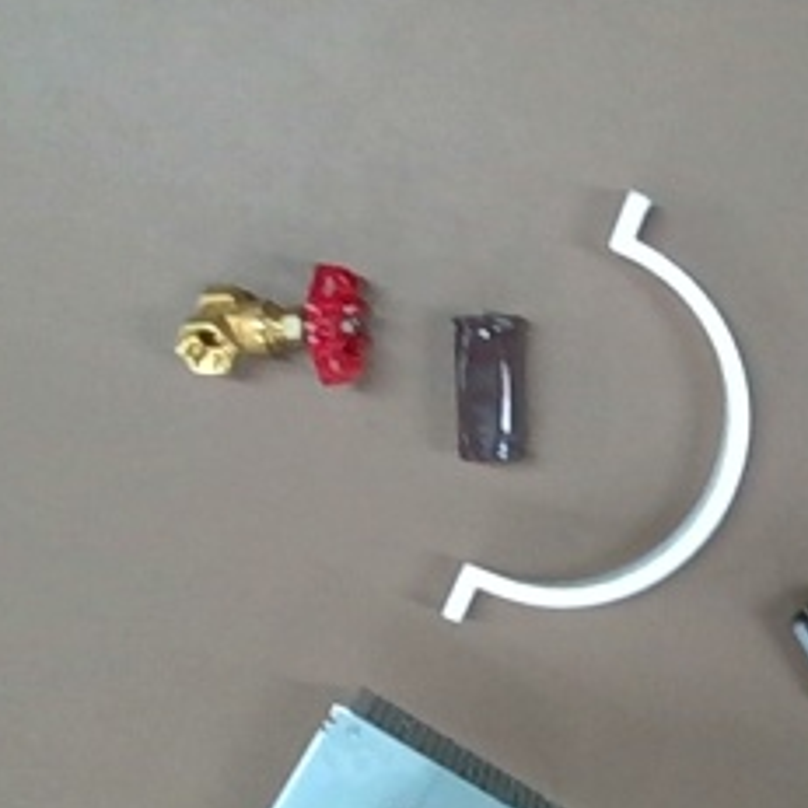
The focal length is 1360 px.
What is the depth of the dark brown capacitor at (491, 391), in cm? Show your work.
Actual size ≈ 6.4 cm
Edges: (491, 313), (491, 463)
Apparent size = 463 − 313 = 150 px
Distance from the camera = focal length × actual size ÷ apparent size = 1360 × 6.4 ÷ 150 = 58.0 cm
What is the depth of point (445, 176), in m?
0.588
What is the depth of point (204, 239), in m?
0.596
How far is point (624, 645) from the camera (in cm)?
61.4
